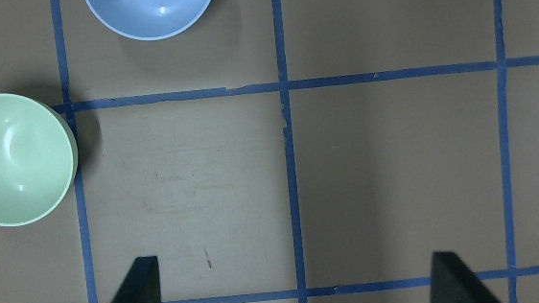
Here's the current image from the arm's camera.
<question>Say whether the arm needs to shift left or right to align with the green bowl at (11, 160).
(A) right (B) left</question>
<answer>B</answer>
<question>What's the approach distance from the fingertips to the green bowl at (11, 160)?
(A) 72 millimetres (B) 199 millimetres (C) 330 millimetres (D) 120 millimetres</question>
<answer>C</answer>
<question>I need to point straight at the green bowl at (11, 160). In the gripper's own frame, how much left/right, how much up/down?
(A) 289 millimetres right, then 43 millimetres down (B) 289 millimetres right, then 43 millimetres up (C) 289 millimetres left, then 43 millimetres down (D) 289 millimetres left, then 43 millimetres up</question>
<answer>C</answer>
